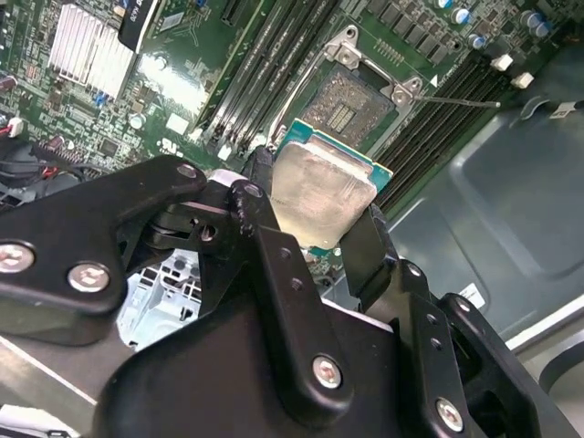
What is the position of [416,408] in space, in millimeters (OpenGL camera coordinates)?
(23, -35, -66)

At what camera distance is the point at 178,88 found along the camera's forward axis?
24.5cm

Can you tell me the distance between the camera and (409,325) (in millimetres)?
89

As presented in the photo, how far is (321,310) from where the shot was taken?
7.5 centimetres

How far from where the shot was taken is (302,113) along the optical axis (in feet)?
0.82

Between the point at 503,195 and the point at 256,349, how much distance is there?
0.692ft

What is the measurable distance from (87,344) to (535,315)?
7.08 inches

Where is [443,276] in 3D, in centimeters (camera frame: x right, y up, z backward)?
(9.8, -3.8, -23.2)

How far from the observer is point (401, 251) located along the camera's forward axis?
0.28 m

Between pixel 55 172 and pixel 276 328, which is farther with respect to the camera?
pixel 55 172

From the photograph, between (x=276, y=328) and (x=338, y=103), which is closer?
(x=276, y=328)

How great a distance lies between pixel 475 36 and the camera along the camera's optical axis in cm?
22.3

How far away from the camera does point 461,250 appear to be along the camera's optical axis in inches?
8.98

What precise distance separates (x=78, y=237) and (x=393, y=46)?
0.23 m

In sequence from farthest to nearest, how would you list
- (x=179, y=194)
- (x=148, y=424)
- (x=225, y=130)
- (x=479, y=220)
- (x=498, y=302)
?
(x=225, y=130), (x=479, y=220), (x=498, y=302), (x=179, y=194), (x=148, y=424)

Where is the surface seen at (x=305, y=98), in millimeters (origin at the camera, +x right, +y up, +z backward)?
(10, 81, -246)

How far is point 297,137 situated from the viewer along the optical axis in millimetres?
133

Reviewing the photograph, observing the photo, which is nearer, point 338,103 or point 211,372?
point 211,372

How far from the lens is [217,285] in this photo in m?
0.10

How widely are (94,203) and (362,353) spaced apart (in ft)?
0.22

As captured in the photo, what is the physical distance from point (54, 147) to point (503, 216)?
0.31 meters

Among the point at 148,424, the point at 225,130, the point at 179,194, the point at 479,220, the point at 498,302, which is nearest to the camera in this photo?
the point at 148,424

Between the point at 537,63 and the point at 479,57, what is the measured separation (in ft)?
0.14
